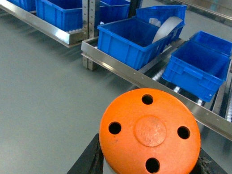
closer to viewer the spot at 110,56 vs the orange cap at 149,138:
The orange cap at 149,138.
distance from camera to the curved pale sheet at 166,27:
131.7 centimeters.
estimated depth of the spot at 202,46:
128.4 centimeters.
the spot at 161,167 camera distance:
6.7 centimeters.
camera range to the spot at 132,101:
8.0 centimeters.
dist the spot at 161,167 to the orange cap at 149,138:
1.1 centimeters.
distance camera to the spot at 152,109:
7.6 centimeters.
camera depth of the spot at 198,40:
165.6 centimeters.
